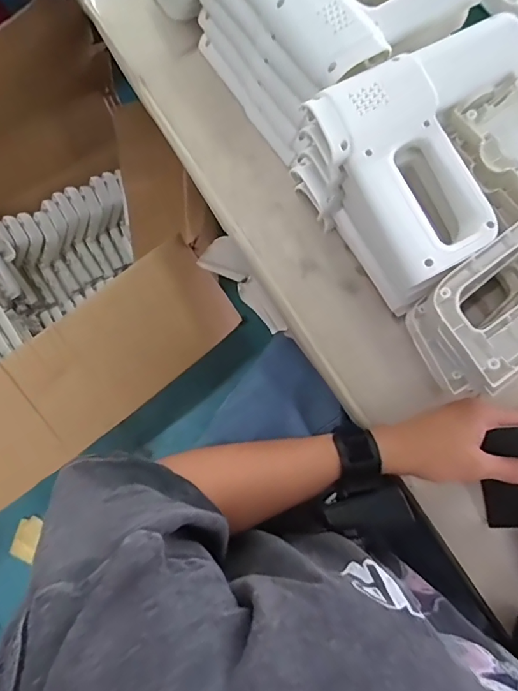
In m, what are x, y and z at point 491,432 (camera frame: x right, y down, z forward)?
(0.205, 0.075, 0.436)

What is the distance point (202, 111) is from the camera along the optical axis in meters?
0.514

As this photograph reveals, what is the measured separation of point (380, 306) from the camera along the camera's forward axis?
48.9cm

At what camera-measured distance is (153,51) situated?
1.701ft

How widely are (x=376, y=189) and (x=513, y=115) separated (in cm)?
14.3

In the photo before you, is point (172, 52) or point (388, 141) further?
point (172, 52)

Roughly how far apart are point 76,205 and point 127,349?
462mm

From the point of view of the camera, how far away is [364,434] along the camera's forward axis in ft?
1.385

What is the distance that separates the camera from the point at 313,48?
383 millimetres

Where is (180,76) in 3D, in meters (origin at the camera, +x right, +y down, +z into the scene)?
(-0.097, -0.334, 0.530)

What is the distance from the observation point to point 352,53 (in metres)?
0.375

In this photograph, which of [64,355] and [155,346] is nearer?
[64,355]

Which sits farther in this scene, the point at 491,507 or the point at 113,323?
the point at 113,323

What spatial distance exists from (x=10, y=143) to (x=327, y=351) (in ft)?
3.044

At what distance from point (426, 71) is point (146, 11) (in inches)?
14.01

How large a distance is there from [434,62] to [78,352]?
0.688 m

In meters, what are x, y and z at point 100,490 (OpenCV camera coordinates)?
(-0.115, 0.103, 0.329)

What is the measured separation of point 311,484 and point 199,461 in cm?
9.9

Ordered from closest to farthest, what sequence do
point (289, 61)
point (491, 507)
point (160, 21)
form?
point (289, 61)
point (491, 507)
point (160, 21)

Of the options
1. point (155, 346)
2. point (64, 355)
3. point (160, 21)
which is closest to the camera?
point (160, 21)

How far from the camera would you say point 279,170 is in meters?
0.503

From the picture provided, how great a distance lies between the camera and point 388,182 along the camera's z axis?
14.55 inches

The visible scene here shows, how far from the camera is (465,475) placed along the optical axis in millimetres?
418
